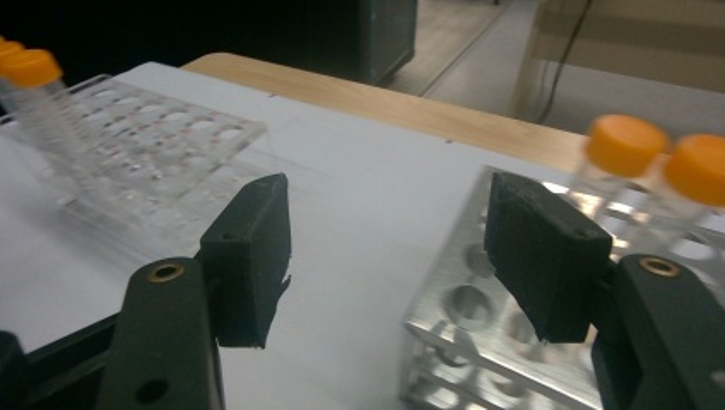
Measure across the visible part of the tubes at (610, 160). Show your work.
Physical span ~ 1.7 cm
Edge pixels: (588, 140), (630, 178)
Span in the image = sqrt((630 - 588)**2 + (178 - 140)**2) = 57 px
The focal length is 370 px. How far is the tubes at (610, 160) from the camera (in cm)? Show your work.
Depth = focal length * physical span / span in the image = 370 * 1.7 / 57 = 11.0 cm
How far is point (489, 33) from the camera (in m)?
2.454
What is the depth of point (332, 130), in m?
0.351
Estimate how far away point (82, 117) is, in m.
0.242
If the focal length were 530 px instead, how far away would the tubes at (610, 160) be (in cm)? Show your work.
Depth = focal length * physical span / span in the image = 530 * 1.7 / 57 = 15.8 cm
